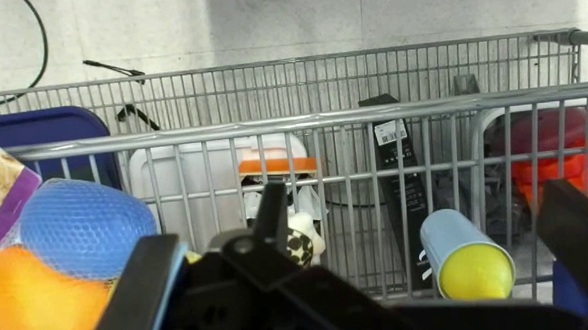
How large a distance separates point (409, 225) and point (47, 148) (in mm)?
651

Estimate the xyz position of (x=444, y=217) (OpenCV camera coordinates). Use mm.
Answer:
(110, 39, 334)

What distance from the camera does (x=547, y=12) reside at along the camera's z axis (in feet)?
3.169

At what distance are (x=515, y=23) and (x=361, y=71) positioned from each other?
361mm

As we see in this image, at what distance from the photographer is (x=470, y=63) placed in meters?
0.925

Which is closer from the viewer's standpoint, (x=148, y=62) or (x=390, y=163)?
(x=390, y=163)

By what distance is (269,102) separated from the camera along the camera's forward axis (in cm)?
99.1

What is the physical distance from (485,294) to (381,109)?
0.479 feet

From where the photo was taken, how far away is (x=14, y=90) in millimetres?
1046

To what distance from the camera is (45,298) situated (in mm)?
312

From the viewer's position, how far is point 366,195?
3.432 feet

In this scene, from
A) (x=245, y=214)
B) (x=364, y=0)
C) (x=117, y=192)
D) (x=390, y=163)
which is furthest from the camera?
(x=364, y=0)

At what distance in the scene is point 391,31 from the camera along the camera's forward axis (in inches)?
38.97

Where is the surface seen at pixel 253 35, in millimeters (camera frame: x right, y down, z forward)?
(-86, -281, 1003)

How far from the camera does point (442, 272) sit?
284mm

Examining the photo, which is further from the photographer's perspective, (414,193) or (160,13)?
(160,13)

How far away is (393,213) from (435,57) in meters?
0.332
